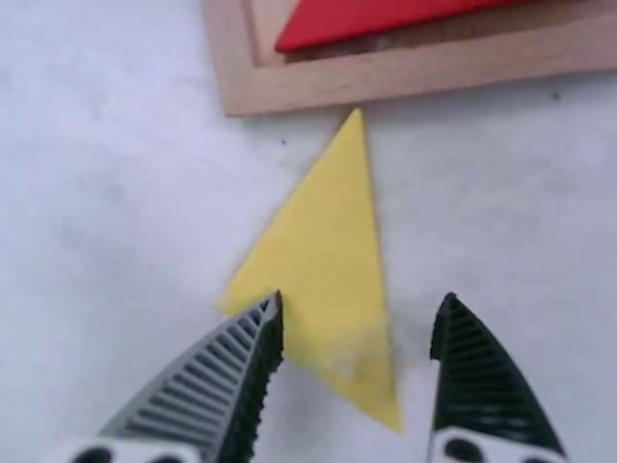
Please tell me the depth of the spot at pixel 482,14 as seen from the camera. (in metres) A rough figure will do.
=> Approximately 0.11 m.
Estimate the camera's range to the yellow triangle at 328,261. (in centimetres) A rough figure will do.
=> Approximately 13 cm.
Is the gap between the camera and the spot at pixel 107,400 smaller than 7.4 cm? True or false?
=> False.
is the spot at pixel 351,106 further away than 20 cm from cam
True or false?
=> False.
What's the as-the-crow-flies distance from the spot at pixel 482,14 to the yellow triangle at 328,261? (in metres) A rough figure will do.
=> Approximately 0.08 m.
